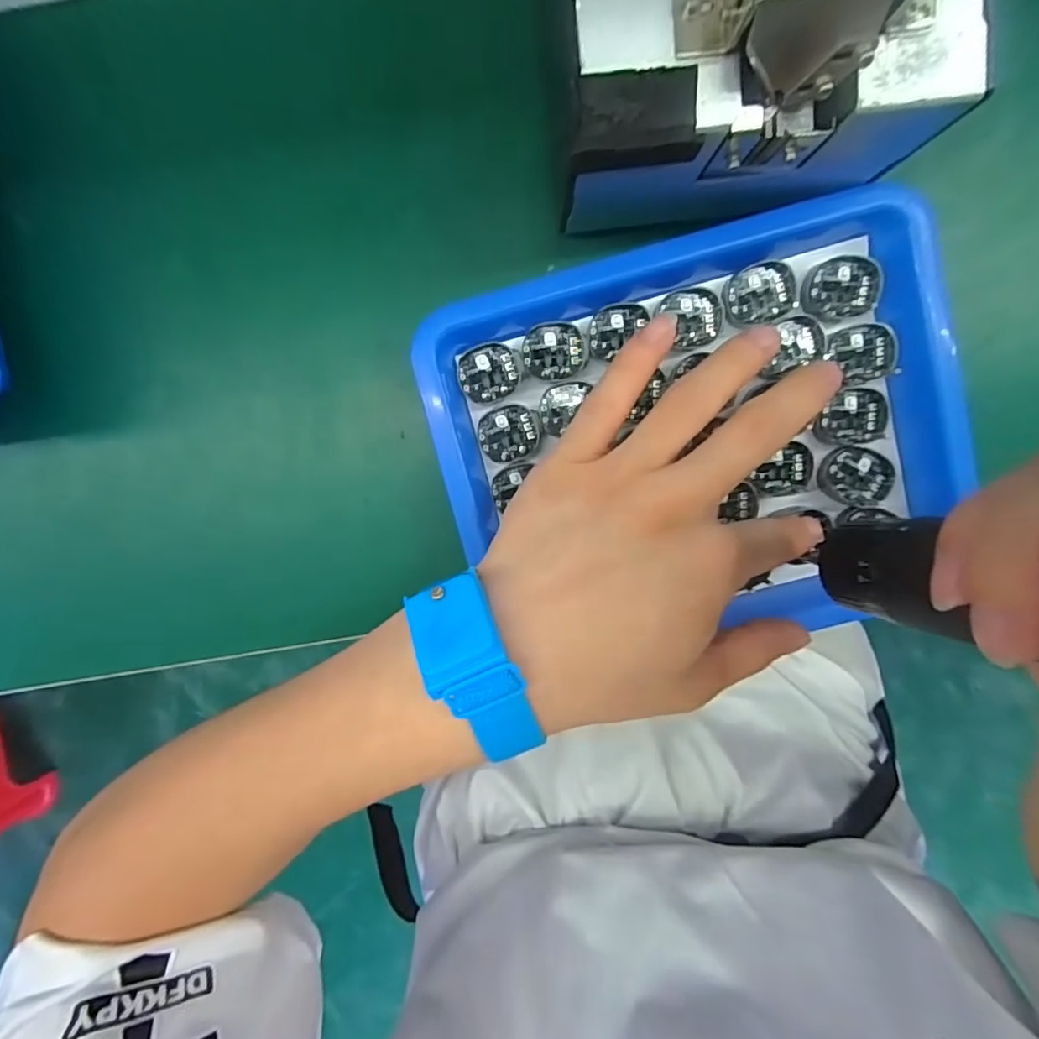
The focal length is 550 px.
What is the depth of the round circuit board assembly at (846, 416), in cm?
24.0
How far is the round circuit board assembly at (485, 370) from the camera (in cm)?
23.8
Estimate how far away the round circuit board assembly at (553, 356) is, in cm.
23.6
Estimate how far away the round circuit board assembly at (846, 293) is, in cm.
23.3
